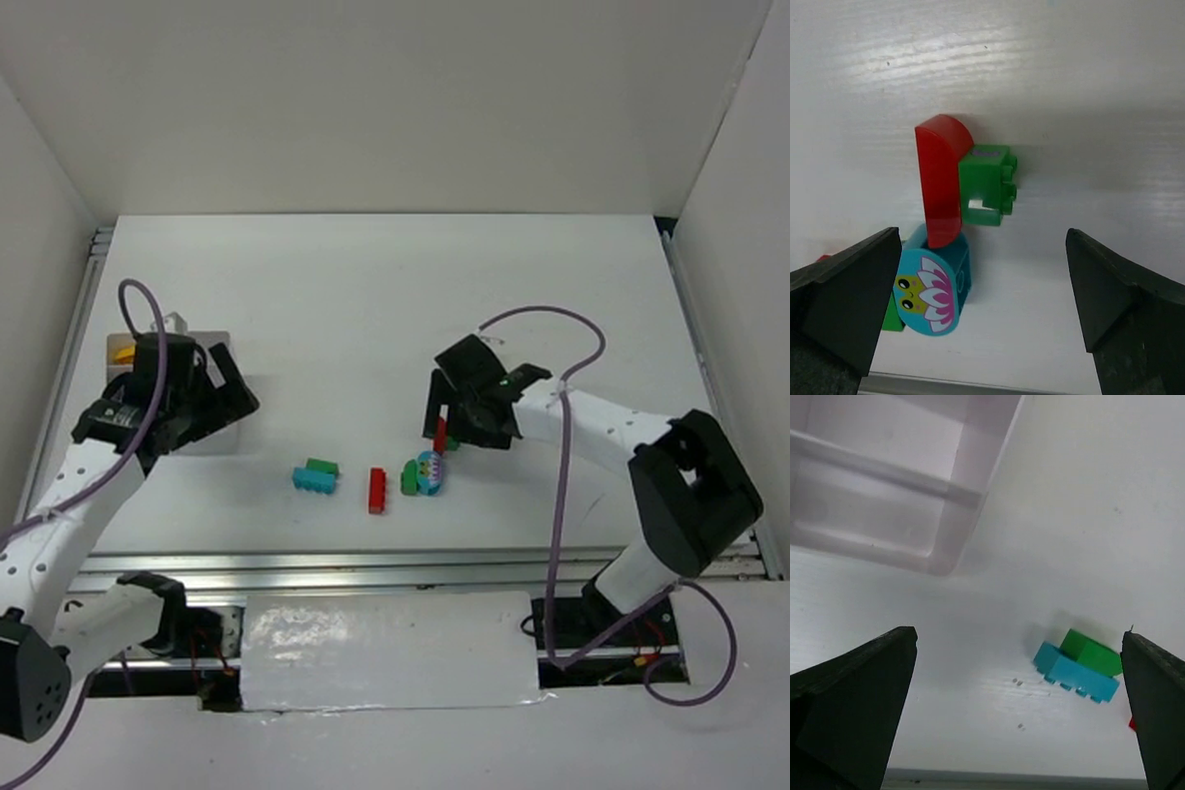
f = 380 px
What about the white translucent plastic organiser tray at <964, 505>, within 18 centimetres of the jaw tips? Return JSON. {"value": true}
